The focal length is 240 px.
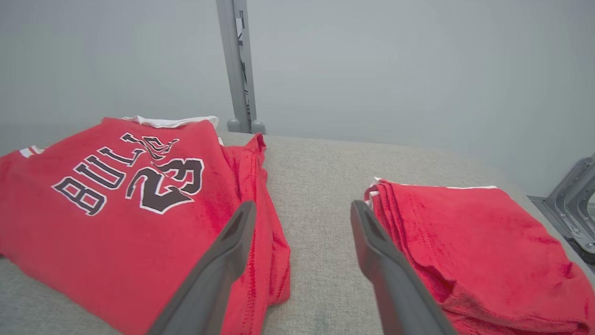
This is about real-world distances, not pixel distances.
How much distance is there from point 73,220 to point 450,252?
1.009 ft

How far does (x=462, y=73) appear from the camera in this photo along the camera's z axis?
0.560 metres

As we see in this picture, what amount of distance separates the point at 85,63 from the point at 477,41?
0.966 metres

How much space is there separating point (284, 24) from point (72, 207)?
20.61 inches

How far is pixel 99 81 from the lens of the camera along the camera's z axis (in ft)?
2.203

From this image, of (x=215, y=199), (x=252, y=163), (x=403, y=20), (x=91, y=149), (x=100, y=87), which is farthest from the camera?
(x=100, y=87)

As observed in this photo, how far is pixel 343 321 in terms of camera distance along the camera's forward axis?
154mm

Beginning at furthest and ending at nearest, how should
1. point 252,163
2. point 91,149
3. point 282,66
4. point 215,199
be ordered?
point 282,66
point 91,149
point 252,163
point 215,199

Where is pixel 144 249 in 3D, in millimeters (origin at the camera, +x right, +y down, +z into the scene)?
(-115, 61, 172)

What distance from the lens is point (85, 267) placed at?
0.530 ft

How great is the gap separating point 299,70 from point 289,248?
1.699ft

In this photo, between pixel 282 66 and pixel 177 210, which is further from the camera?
pixel 282 66

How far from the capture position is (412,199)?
198 millimetres

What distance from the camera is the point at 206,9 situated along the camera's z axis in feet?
1.812

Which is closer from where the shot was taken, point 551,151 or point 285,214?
point 285,214

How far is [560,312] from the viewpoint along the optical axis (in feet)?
0.427

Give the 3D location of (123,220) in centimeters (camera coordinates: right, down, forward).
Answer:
(-14.9, 4.6, 19.9)

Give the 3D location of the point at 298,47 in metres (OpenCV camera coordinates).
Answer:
(0.004, -0.280, 0.577)

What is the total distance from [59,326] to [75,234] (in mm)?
71

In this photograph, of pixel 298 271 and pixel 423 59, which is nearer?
pixel 298 271

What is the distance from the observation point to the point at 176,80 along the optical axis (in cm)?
65.3

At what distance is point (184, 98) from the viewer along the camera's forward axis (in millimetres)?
681

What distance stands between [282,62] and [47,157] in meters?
0.487
